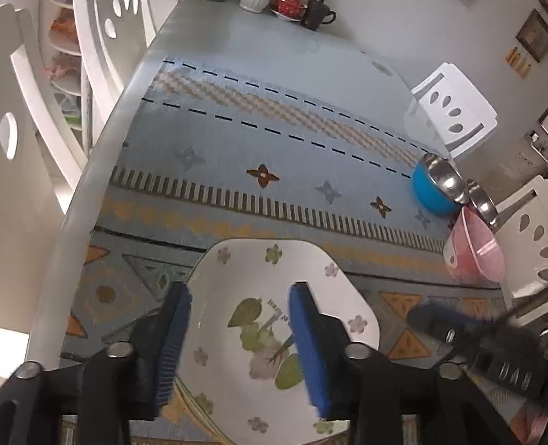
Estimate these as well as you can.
> please estimate depth for pixel (92, 236)
[inches] Tell me briefly.
Roughly 10.6in.
> How far away does pixel (403, 266) sit from the point where this was shot (inches)? Tell me briefly.
16.8in.
> How far does pixel (4, 97) lie from the point of view of this shot (inches)? Tell me briefly.
Roughly 8.9in from the viewpoint.
> In terms of depth, which comes first from the camera: pixel (184, 44) or pixel (325, 428)? Tell me briefly.
Pixel (325, 428).
> Camera distance of pixel (86, 337) (inches)? Answer in a sentence.
It's 8.6in away.
